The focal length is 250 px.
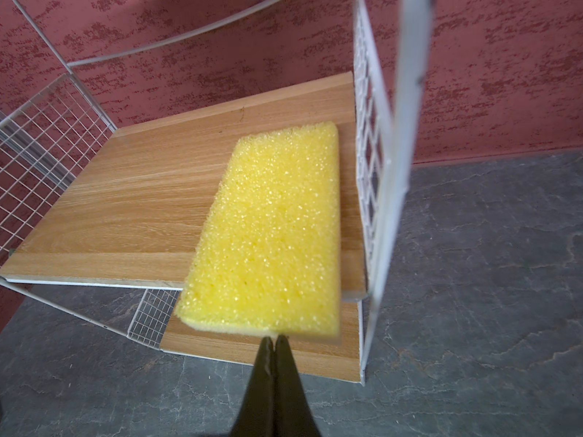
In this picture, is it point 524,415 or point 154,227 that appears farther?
point 524,415

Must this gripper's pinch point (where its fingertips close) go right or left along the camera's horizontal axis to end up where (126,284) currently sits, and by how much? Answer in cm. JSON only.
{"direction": "left", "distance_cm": 9.9}

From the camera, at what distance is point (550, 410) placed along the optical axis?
0.268m

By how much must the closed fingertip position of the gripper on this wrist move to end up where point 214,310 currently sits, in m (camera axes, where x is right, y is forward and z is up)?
(-0.023, 0.004, 0.013)

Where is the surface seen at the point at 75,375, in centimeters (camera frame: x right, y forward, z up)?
(-35.6, 37.8, -24.2)

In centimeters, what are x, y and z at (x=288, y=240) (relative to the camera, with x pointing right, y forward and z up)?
(-0.2, 11.1, -0.9)

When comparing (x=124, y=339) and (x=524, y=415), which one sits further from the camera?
(x=124, y=339)

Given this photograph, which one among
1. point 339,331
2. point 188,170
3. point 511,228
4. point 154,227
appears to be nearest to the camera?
point 339,331

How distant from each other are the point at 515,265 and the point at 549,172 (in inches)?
6.86

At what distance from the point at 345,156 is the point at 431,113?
34.3 centimetres

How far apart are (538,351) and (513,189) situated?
22.4cm

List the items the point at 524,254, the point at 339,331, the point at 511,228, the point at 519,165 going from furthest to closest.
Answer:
the point at 519,165, the point at 511,228, the point at 524,254, the point at 339,331

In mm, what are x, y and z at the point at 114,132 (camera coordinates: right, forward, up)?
(-227, 292, 103)

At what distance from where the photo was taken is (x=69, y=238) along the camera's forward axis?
0.614 ft

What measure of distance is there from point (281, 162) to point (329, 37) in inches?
11.49

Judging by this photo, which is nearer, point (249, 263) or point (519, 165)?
point (249, 263)

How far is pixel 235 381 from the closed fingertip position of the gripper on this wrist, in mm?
292

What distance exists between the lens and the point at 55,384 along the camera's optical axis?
0.376 metres

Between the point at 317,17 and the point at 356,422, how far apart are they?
46.6 centimetres

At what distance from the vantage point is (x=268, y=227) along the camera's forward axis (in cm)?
11.7

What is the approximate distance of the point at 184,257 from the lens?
0.479 feet

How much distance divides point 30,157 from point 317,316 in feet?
2.694

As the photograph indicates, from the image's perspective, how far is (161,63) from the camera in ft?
1.252

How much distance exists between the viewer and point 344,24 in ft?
1.082

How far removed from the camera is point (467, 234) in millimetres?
384

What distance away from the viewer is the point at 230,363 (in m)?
0.346

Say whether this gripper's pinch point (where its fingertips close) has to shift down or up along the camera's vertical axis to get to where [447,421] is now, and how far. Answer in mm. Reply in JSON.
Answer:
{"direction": "down", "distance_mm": 149}
